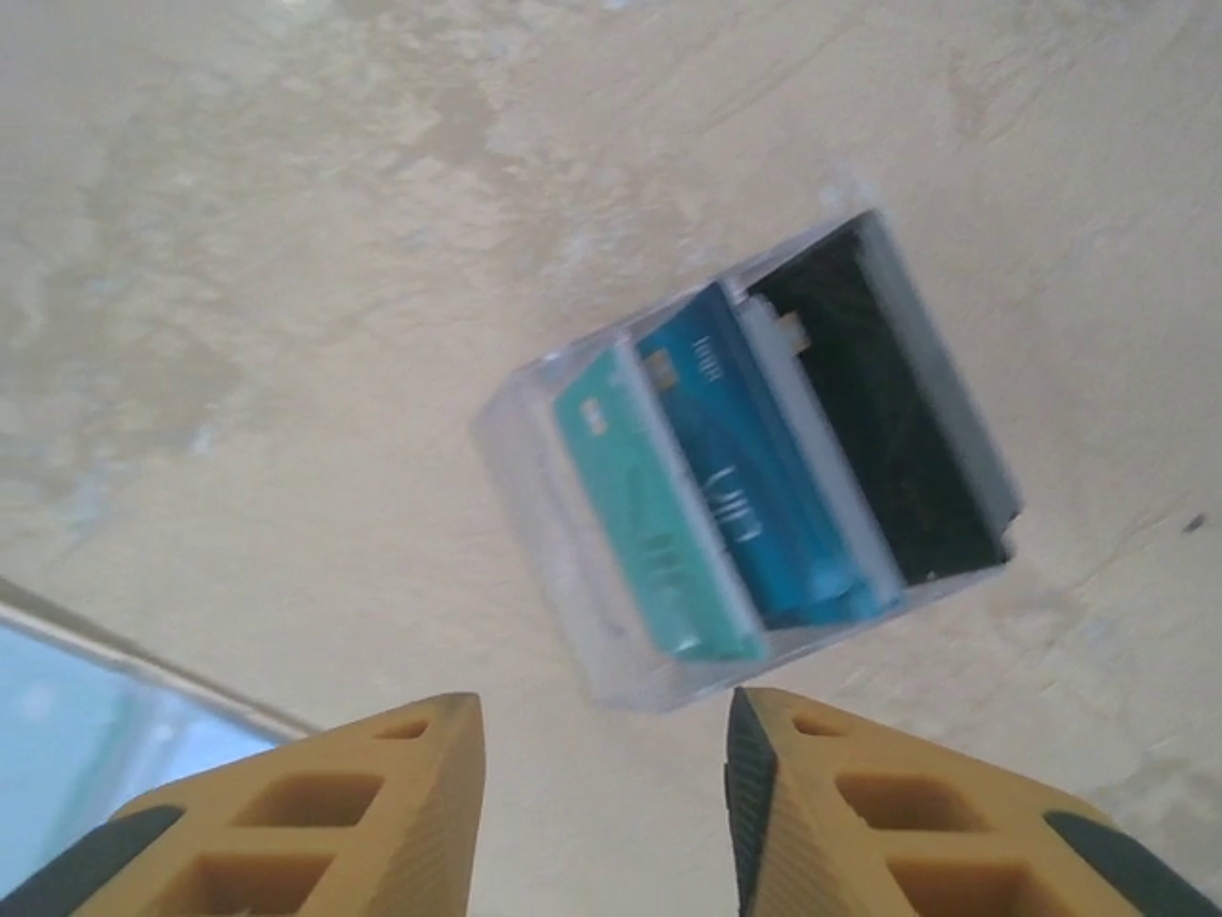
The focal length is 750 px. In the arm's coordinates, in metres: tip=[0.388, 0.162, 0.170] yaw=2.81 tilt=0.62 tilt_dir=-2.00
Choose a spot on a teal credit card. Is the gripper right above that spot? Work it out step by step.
Teal credit card: at (650, 516)
Spot straight below the gripper: (580, 626)
Error right in the image ≈ 0.019 m
Error up in the image ≈ 0.034 m
Image right, in the arm's axes = (cos(yaw), sin(yaw)) = (cos(2.81), sin(2.81)) = (-0.946, 0.326)
Image up, in the arm's axes = (-sin(yaw), cos(yaw)) = (-0.326, -0.946)
Move = error right * image right + error up * image up = 0.019 * (-0.946, 0.326) + 0.034 * (-0.326, -0.946) = (-0.029, -0.026) m
Target = tip + move = (0.388, 0.162) + (-0.029, -0.026) = (0.359, 0.136) m
Length of the move = sqrt((-0.029)^2 + (-0.026)^2) = 0.039 m
Lined up (within 0.02 m)? 0.039 >= 0.02, so no
